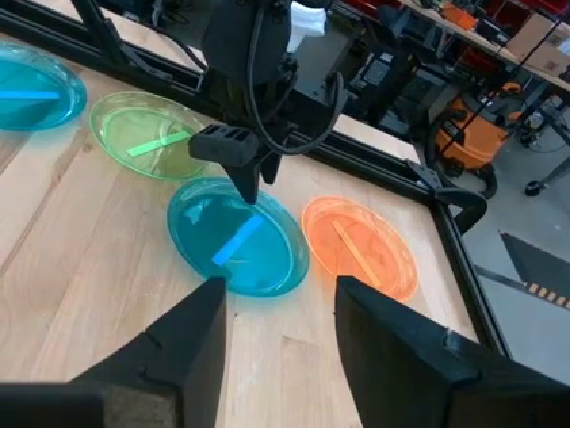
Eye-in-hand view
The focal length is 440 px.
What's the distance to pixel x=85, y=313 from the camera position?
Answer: 12.5 in
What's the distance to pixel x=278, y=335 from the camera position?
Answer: 15.5 in
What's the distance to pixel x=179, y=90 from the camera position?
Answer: 22.1 in
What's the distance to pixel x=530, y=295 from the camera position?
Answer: 96.3 in
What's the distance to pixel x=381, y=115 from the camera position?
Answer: 111.5 in
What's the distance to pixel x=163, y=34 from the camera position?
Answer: 26.6 in
